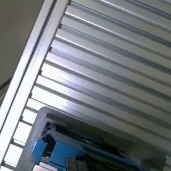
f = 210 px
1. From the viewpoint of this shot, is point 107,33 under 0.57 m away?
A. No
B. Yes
B
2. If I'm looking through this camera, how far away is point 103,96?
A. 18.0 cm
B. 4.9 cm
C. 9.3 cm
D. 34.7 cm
D
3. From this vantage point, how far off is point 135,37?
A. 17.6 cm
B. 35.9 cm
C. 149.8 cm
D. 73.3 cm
B
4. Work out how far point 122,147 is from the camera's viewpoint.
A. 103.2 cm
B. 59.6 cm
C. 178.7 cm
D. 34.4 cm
D
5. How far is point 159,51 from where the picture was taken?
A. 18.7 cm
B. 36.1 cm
B
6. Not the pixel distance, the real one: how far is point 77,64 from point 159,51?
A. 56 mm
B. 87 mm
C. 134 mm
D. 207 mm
C
